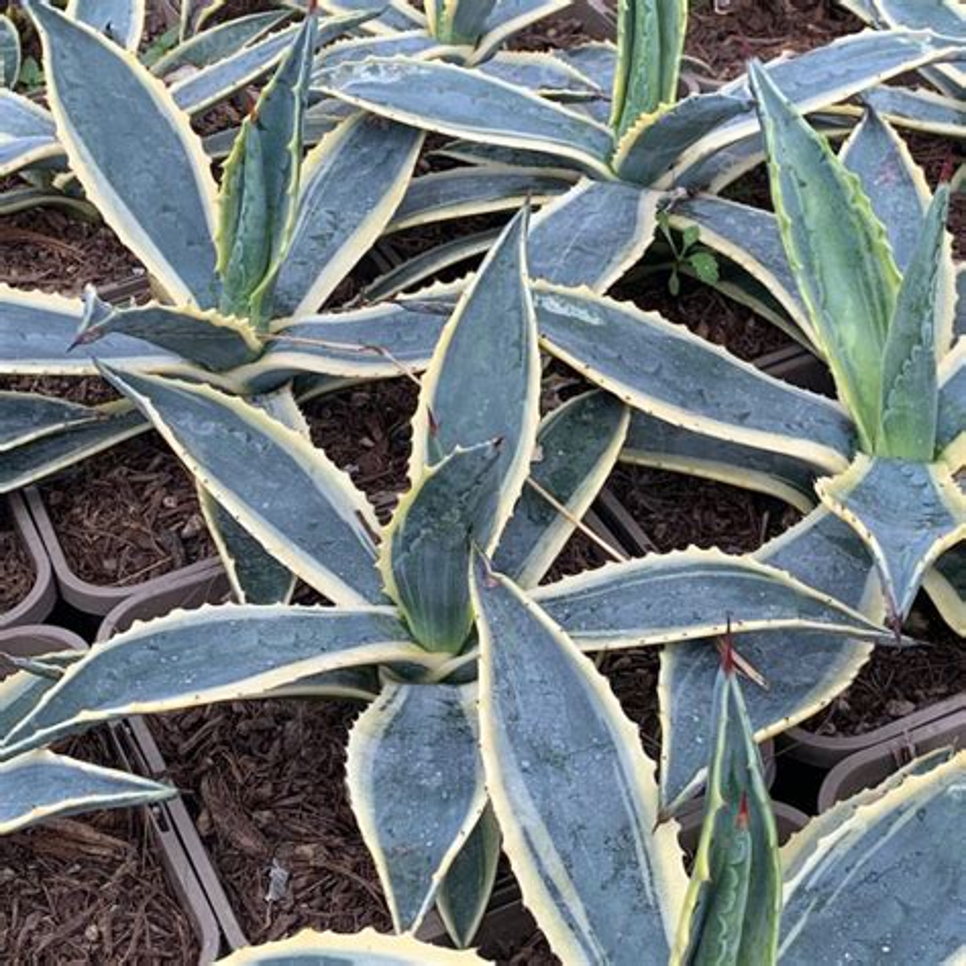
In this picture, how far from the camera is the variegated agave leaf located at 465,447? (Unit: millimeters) Its depth is about 1008 millimeters.
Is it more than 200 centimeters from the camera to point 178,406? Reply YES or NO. NO
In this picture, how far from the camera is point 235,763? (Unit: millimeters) 1033 millimeters from the camera.
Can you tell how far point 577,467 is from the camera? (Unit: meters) It's 1.077 meters away.
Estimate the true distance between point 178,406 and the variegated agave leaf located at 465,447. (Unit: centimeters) They're about 13.7 centimeters apart.
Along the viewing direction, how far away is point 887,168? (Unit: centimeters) The depth is 117.7 centimeters.
